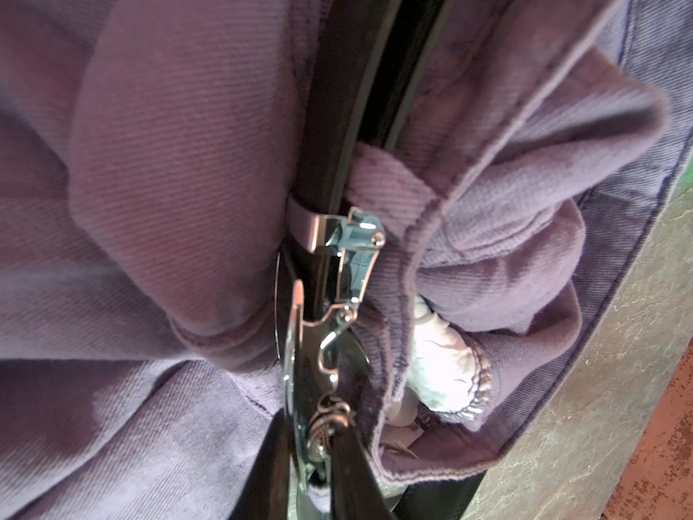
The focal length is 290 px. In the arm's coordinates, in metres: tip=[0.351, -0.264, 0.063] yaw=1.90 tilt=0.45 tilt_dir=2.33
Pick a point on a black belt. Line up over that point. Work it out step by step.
Black belt: at (318, 421)
Where the gripper would land: (311, 422)
Offset right in the picture ≈ -0.003 m
Offset up in the picture ≈ 0.012 m
Picture right, in the arm's axes = (cos(yaw), sin(yaw)) = (cos(1.90), sin(1.90)) = (-0.323, 0.946)
Picture up, in the arm's axes = (-sin(yaw), cos(yaw)) = (-0.946, -0.323)
Move = offset right × picture right + offset up × picture up = -0.003 × (-0.323, 0.946) + 0.012 × (-0.946, -0.323) = (-0.010, -0.007) m
Goal = tip + move = (0.351, -0.264) + (-0.010, -0.007) = (0.341, -0.271) m
Length of the move = √((-0.010)² + (-0.007)²) = 0.012 m
Lined up to begin with (within 0.02 m)? 0.012 < 0.02, so yes
